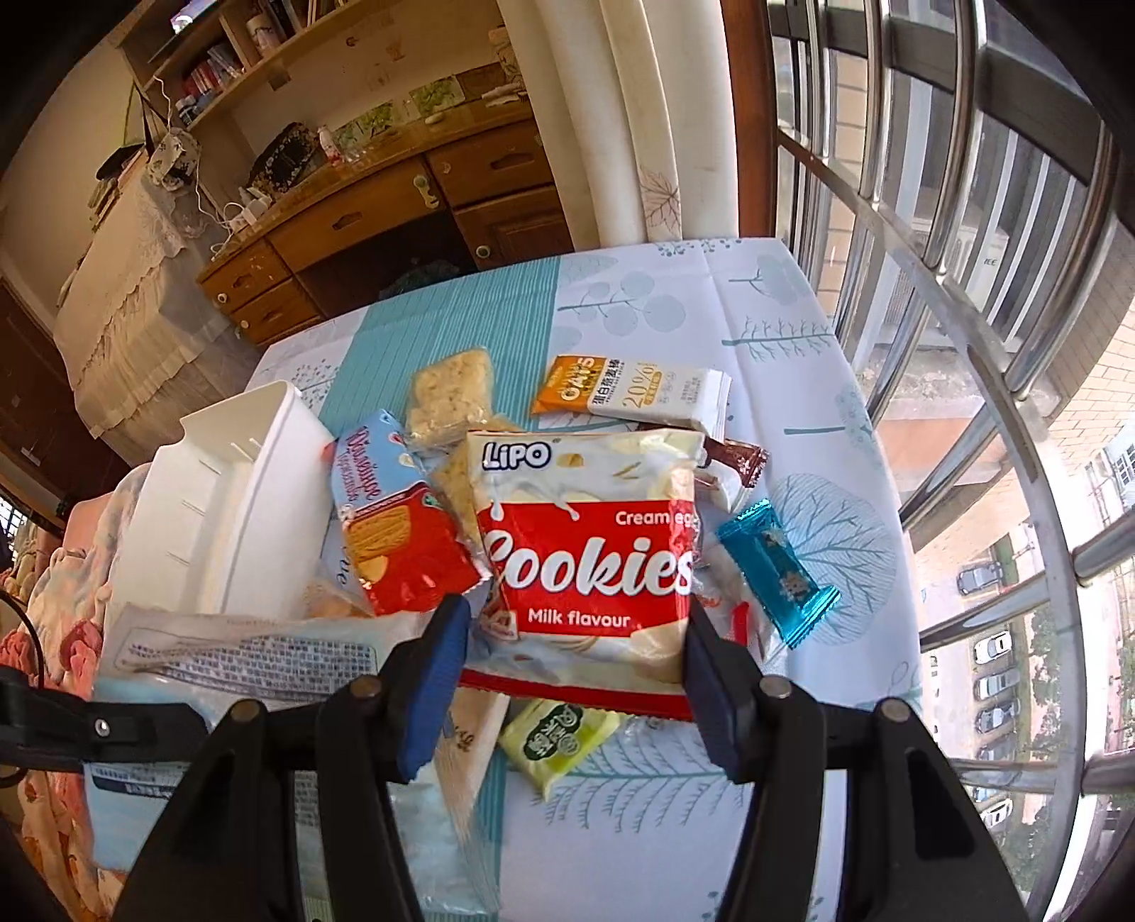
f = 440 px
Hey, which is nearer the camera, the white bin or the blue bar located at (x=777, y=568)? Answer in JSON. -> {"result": "blue bar"}
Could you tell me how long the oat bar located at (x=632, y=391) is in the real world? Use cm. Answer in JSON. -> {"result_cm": 11.9}
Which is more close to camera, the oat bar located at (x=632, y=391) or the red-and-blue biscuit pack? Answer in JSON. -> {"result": "red-and-blue biscuit pack"}
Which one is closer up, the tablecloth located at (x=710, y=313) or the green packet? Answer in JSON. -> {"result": "green packet"}
